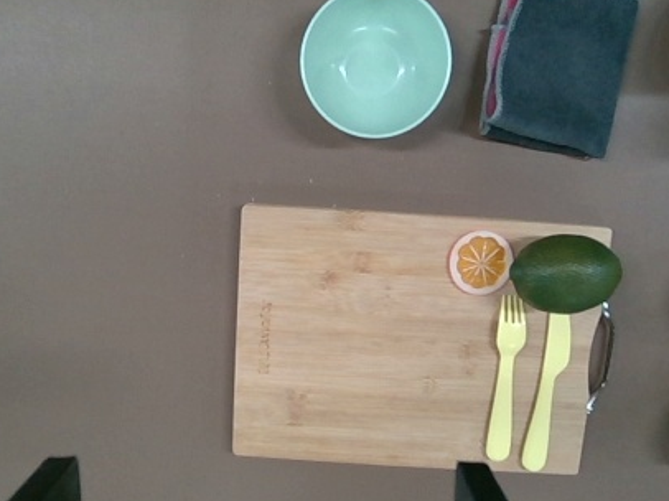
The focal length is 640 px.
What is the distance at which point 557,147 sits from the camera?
0.563 meters

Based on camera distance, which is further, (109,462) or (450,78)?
(109,462)

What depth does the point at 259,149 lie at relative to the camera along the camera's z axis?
56.8 centimetres

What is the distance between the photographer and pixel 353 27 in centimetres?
52.9

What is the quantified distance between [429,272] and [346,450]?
0.186 m

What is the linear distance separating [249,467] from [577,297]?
1.123 ft

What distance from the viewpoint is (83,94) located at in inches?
21.98

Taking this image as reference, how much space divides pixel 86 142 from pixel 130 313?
0.162 metres

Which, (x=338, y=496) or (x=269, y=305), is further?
(x=338, y=496)

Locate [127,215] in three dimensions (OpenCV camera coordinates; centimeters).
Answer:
(-18.9, -3.2, 57.7)

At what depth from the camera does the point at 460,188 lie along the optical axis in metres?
0.576

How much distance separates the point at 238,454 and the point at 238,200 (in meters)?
0.240

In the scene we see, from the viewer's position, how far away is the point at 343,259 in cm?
57.1

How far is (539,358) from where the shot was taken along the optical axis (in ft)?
1.927

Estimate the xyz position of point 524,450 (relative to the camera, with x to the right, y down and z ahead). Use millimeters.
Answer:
(177, 187, 599)

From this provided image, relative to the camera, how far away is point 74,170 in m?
0.569

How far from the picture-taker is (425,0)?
54.8 cm

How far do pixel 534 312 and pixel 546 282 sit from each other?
0.217 feet

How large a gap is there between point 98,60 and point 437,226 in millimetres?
334

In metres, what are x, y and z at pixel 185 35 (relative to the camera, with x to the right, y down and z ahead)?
(-0.130, -0.188, 0.551)

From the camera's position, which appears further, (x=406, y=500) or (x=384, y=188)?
(x=406, y=500)
